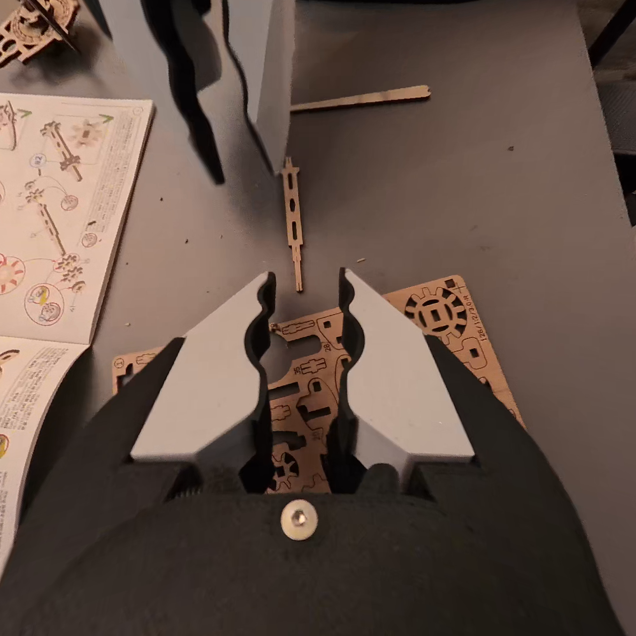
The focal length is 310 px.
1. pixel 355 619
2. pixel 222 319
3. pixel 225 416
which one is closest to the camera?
pixel 355 619

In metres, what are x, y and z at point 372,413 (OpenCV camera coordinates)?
(0.012, 0.021, 0.073)

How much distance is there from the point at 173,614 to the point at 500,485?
5.6cm

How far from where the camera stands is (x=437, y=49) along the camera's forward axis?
0.195 metres

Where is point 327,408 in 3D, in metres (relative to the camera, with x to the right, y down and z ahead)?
(0.004, 0.042, 0.151)

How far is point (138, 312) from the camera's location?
0.162 m

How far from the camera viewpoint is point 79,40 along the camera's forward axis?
198 mm

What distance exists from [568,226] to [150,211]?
232 millimetres

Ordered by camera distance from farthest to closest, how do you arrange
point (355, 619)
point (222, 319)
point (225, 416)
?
point (222, 319), point (225, 416), point (355, 619)

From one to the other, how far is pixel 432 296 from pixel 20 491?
0.201 m

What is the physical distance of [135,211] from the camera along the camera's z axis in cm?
17.4

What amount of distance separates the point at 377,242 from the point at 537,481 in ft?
0.428

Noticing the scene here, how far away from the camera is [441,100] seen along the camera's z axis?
0.615 ft

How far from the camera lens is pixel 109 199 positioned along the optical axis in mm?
173

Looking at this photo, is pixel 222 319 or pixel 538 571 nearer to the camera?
pixel 538 571

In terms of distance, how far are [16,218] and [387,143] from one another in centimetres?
21.8

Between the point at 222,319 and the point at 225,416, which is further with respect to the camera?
the point at 222,319

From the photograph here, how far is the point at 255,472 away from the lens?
14.5 centimetres

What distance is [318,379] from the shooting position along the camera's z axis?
15.3cm

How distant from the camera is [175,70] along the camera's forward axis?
120mm

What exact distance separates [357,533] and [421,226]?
0.512 ft

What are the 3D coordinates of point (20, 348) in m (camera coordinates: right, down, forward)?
(-0.147, 0.014, 0.152)
